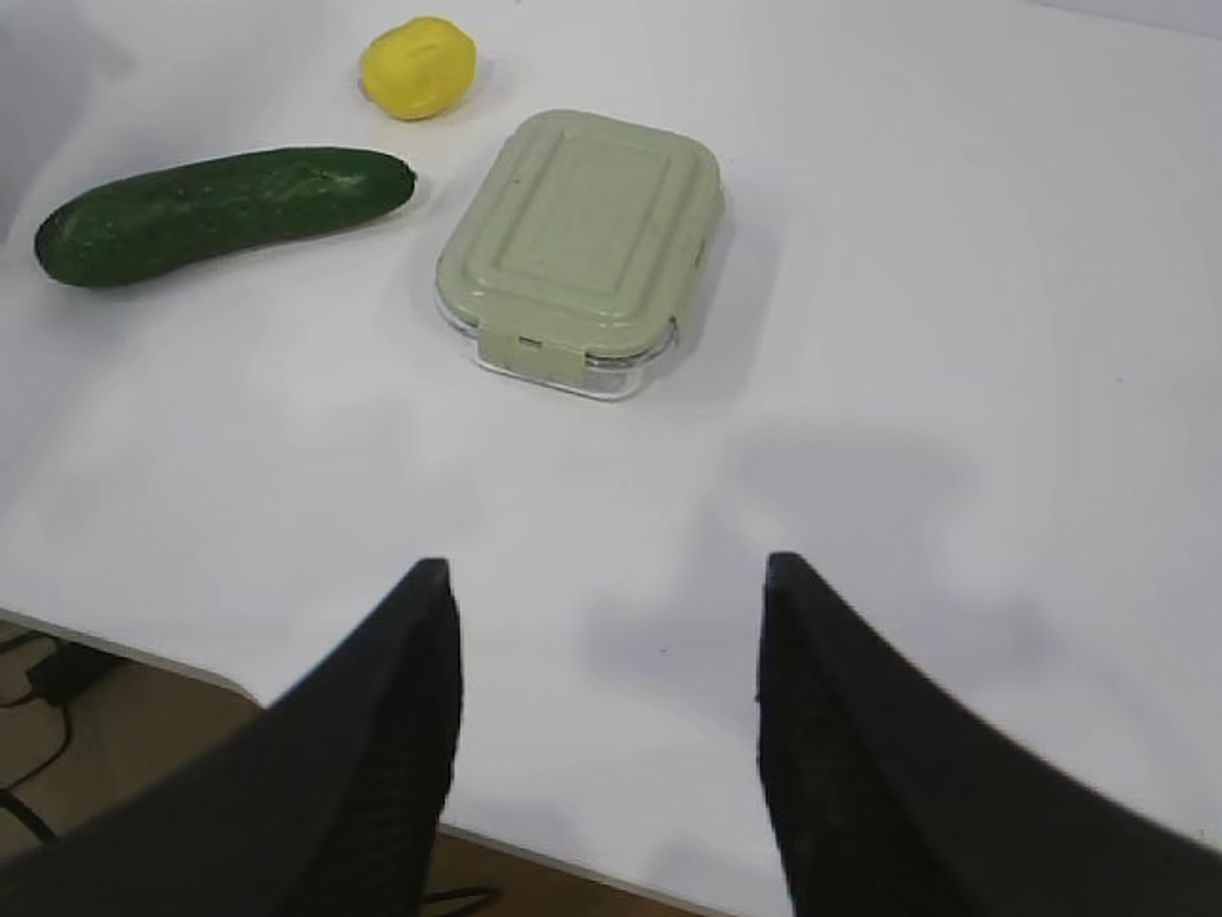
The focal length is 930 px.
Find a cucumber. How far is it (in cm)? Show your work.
Location: (220, 211)
Endpoints: (212, 162), (235, 253)
Size in pixels = sqrt((235 - 212)^2 + (253 - 162)^2) = 94 px
Physical size: about 4.1 cm
Distance from the camera = focal length * physical size / size in pixels = 930 * 4.1 / 94 = 40.6 cm
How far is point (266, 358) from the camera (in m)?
0.427
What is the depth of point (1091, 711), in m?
0.347
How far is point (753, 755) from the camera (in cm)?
33.4
